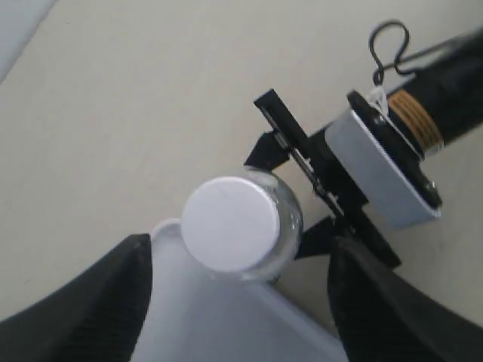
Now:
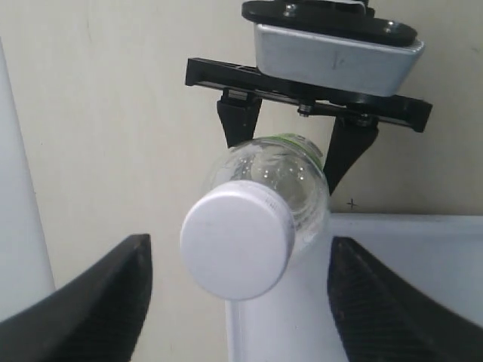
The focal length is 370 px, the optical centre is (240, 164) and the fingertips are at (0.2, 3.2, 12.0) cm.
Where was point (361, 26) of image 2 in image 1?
[412, 168]
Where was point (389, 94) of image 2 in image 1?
[385, 229]
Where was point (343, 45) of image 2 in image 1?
[392, 169]
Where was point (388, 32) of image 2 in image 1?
[426, 187]
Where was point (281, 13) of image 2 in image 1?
[372, 117]
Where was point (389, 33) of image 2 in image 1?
[426, 189]
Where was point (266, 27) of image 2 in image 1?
[356, 116]
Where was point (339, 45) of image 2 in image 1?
[390, 167]
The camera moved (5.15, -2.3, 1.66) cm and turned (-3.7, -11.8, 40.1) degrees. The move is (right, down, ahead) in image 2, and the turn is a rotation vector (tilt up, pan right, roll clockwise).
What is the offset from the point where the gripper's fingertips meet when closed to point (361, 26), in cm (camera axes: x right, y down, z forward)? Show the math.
Match in image 1: (412, 168)
Lens distortion: small
Corrected for the turn = (412, 168) rotated by (3.7, 11.8, -40.1) degrees = (459, -10)
Disparity in x = 459 - 361 = 98 px
Pixels from centre = 459 - 240 = 219 px
Depth = (focal length * move right - pixels from centre * move ahead) / disparity = (370 * 5.15 - 219 * 1.66) / 98 = (1905.5 - 363.54) / 98 = 1541.96 / 98 = 15.7 cm
Right of the camera = (x - centre x) * depth / focal length = (361 - 240) * 15.7 / 370 = 5.1 cm
Down from the camera = (y - centre y) * depth / focal length = (26 - 164) * 15.7 / 370 = -5.9 cm
Offset = (right, down, depth) - fingertips = (5.1, -5.9, 15.7) - (0.2, 3.2, 12.0) = (4.9, -9.1, 3.7) cm
If I closed now, would that point be between the fingertips? no
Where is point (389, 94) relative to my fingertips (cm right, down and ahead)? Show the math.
Match in image 1: (385, 229)
Lens distortion: small
Corrected for the turn = (385, 229) rotated by (3.7, 11.8, -40.1) degrees = (477, 64)
Disparity in x = 477 - 389 = 88 px
Pixels from centre = 477 - 240 = 237 px
Depth = (focal length * move right - pixels from centre * move ahead) / disparity = (370 * 5.15 - 237 * 1.66) / 88 = (1905.5 - 393.42) / 88 = 1512.08 / 88 = 17.2 cm
Right of the camera = (x - centre x) * depth / focal length = (389 - 240) * 17.2 / 370 = 6.9 cm
Down from the camera = (y - centre y) * depth / focal length = (94 - 164) * 17.2 / 370 = -3.3 cm
Offset = (right, down, depth) - fingertips = (6.9, -3.3, 17.2) - (0.2, 3.2, 12.0) = (6.7, -6.5, 5.2) cm
If I closed now, would that point be between the fingertips? no
